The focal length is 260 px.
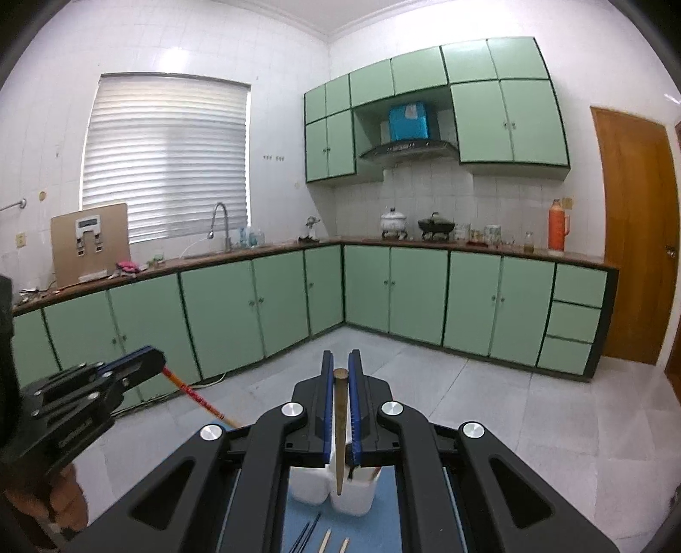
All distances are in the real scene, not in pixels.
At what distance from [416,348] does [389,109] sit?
2.065 m

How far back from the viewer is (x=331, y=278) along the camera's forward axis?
222.6 centimetres

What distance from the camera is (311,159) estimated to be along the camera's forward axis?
2.469 metres

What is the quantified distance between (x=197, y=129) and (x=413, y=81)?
174.1cm

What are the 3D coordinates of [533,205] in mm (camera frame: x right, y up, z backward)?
(1510, 581, -1610)

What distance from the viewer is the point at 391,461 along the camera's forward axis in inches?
2.39

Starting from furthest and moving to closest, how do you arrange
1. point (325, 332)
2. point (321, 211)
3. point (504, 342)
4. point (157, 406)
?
point (321, 211) → point (325, 332) → point (504, 342) → point (157, 406)

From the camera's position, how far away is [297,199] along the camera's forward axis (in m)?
2.531

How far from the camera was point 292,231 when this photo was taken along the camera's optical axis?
8.252 feet

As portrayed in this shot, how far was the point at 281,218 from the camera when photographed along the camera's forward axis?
94.66 inches

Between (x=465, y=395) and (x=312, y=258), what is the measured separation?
4.774 feet

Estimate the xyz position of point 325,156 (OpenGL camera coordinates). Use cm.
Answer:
(-14.0, 115.0, -234.1)

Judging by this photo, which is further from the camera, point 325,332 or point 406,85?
point 325,332

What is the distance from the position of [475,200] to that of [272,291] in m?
1.762

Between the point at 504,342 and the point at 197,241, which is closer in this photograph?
the point at 504,342

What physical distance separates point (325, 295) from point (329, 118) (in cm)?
168.3

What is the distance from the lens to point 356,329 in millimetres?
2348

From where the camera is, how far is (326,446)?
63 millimetres

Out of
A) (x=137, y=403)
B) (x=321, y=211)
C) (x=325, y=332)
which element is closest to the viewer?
(x=137, y=403)

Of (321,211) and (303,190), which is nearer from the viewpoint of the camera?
(303,190)

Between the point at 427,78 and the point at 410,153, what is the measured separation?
662 millimetres

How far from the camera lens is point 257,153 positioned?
2.120 m

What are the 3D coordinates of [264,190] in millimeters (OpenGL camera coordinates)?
(-683, 781, -2237)
